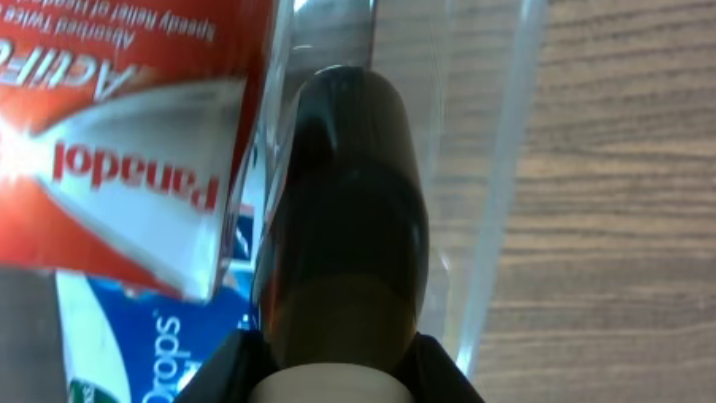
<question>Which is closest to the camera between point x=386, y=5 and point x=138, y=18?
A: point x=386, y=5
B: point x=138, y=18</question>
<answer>B</answer>
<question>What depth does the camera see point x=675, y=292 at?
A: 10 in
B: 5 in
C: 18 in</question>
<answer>A</answer>
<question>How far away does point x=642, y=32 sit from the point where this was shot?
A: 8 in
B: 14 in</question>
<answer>A</answer>
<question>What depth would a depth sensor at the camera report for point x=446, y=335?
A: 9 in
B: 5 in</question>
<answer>A</answer>
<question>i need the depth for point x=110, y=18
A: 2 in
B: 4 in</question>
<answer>B</answer>
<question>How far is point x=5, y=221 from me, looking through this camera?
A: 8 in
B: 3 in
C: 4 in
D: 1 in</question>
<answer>C</answer>
